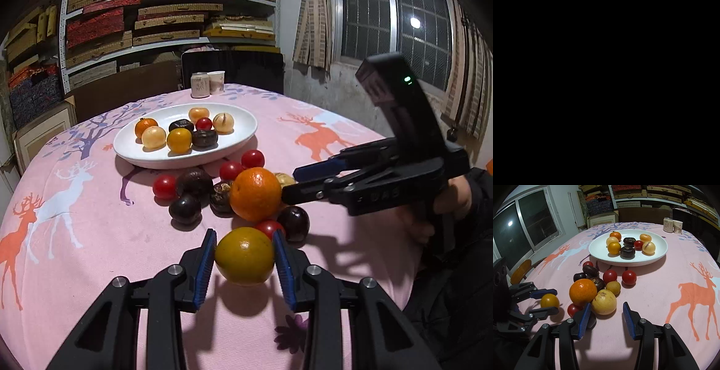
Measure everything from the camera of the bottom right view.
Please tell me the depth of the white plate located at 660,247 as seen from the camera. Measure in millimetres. Approximately 223 millimetres
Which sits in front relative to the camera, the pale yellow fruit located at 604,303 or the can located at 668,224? The pale yellow fruit
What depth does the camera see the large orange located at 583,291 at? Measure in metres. Approximately 0.12 metres
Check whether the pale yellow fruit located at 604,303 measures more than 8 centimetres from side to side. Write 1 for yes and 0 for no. 0
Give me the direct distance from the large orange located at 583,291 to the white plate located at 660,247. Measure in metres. Approximately 0.26 metres
